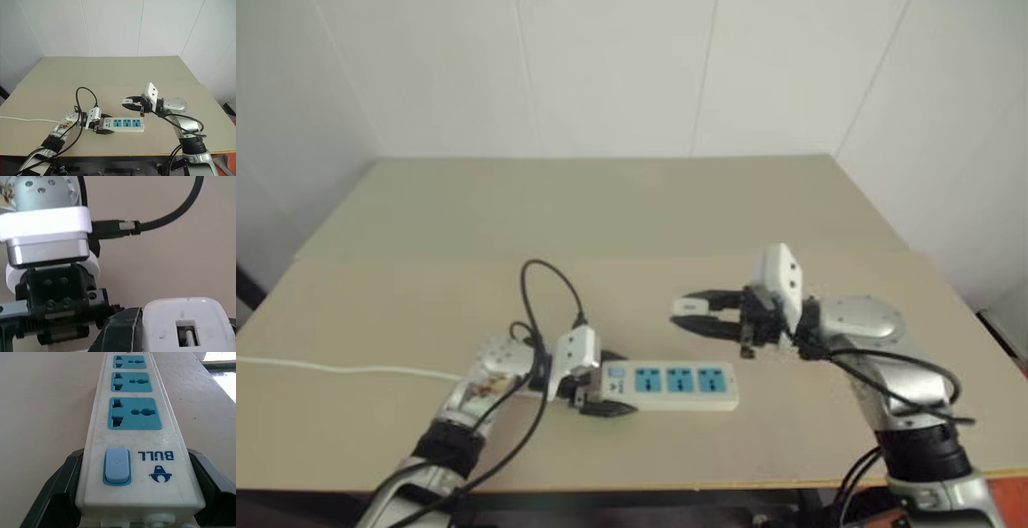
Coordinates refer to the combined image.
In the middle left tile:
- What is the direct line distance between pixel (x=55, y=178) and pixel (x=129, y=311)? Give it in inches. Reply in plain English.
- The real-world distance between pixel (x=55, y=178) and pixel (x=129, y=311) is approximately 7 in.
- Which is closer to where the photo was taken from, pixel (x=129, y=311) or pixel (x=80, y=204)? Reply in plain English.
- Looking at pixel (x=129, y=311) and pixel (x=80, y=204), the camera sits closer to pixel (x=129, y=311).
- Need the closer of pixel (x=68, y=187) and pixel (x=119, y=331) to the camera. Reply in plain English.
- The nearer to the camera, of pixel (x=68, y=187) and pixel (x=119, y=331), is pixel (x=119, y=331).
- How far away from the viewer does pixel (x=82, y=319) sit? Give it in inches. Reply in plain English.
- Pixel (x=82, y=319) sits 9 in from the camera.
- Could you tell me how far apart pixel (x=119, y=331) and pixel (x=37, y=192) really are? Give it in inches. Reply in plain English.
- The Euclidean distance from pixel (x=119, y=331) to pixel (x=37, y=192) measures 7 in.
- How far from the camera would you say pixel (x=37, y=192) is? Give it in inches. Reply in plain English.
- Measured from the camera, pixel (x=37, y=192) is 10 in away.
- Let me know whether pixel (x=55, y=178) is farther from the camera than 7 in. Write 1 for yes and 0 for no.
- 1
